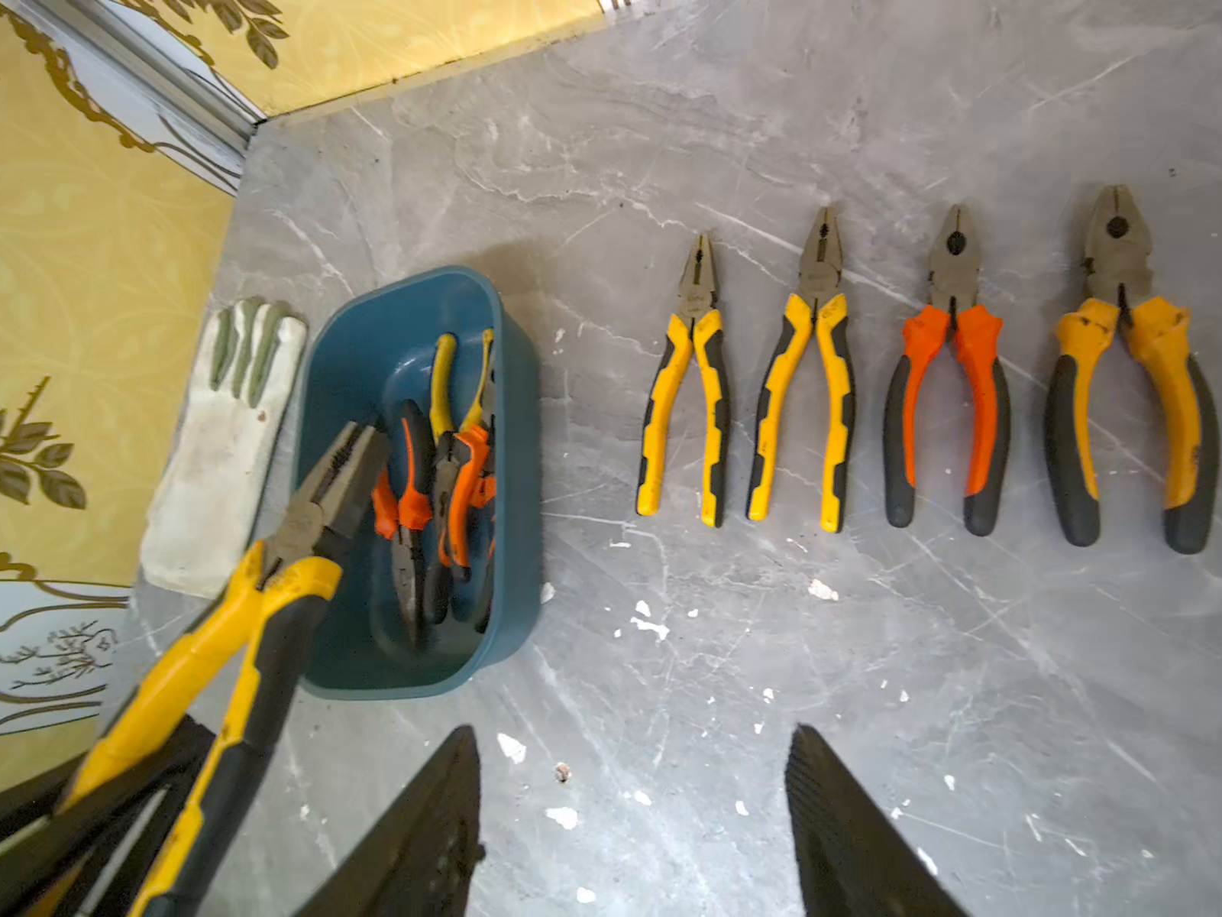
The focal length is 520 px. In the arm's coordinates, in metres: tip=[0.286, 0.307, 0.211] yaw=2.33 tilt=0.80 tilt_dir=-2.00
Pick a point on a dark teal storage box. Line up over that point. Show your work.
Dark teal storage box: at (370, 367)
Going straight down, the gripper lands at: (762, 663)
Error right in the picture ≈ -0.267 m
Error up in the picture ≈ 0.186 m
Picture right, in the arm's axes = (cos(yaw), sin(yaw)) = (cos(2.33), sin(2.33)) = (-0.688, 0.725)
Picture up, in the arm's axes = (-sin(yaw), cos(yaw)) = (-0.725, -0.688)
Move = error right * picture right + error up * picture up = -0.267 * (-0.688, 0.725) + 0.186 * (-0.725, -0.688) = (0.049, -0.322) m
Target = tip + move = (0.286, 0.307) + (0.049, -0.322) = (0.335, -0.015) m
Length of the move = sqrt(0.049^2 + (-0.322)^2) = 0.326 m
Already lined up (within 0.02 m)? 0.326 >= 0.02, so no
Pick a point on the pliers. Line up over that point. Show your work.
Pliers: at (1123, 303)
Going straight down, the gripper lands at: (762, 663)
Error right in the picture ≈ 0.178 m
Error up in the picture ≈ 0.157 m
Picture right, in the arm's axes = (cos(yaw), sin(yaw)) = (cos(2.33), sin(2.33)) = (-0.688, 0.725)
Picture up, in the arm's axes = (-sin(yaw), cos(yaw)) = (-0.725, -0.688)
Move = error right * picture right + error up * picture up = 0.178 * (-0.688, 0.725) + 0.157 * (-0.725, -0.688) = (-0.236, 0.021) m
Target = tip + move = (0.286, 0.307) + (-0.236, 0.021) = (0.050, 0.328) m
Length of the move = sqrt((-0.236)^2 + 0.021^2) = 0.237 m
Already lined up (within 0.02 m)? 0.237 >= 0.02, so no
